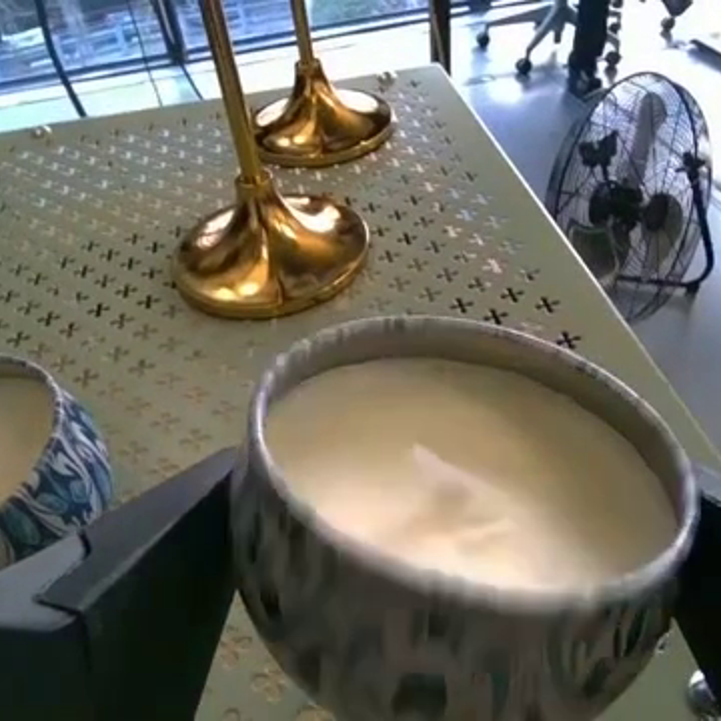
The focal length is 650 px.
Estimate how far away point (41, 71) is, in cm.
307.8
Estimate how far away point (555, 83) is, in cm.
282.1
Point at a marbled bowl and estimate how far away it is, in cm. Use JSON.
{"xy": [405, 641], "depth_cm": 7.0}
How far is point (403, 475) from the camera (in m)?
0.091
